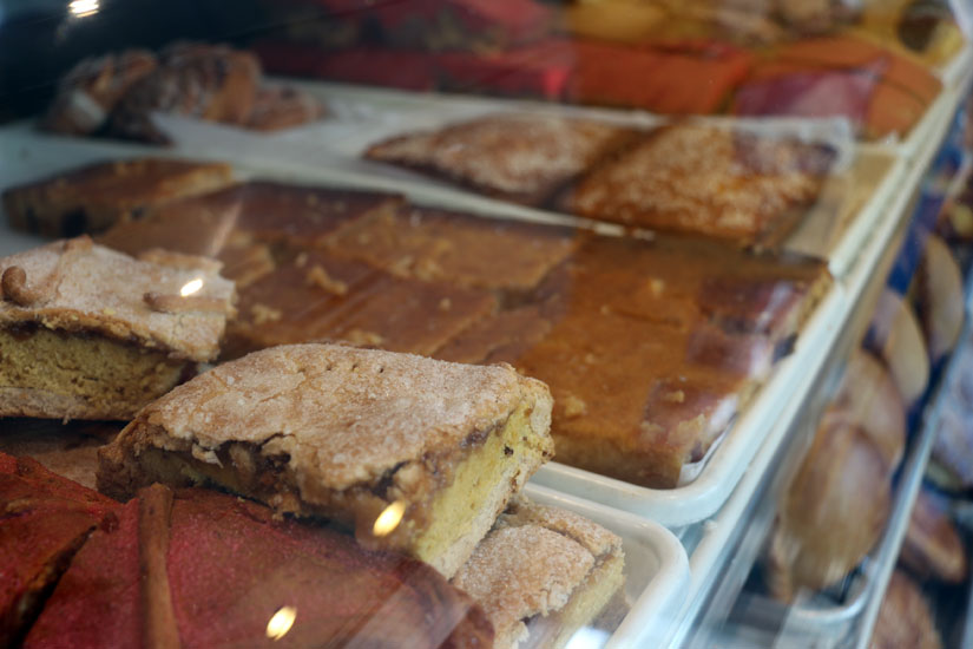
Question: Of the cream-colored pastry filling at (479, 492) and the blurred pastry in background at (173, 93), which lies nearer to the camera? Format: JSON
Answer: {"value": "cream-colored pastry filling"}

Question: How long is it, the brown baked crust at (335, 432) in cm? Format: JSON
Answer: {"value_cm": 10.8}

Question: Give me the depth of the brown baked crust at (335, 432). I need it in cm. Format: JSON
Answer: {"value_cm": 30.4}

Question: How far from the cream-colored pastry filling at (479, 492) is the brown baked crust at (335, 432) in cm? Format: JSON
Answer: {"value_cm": 4.1}

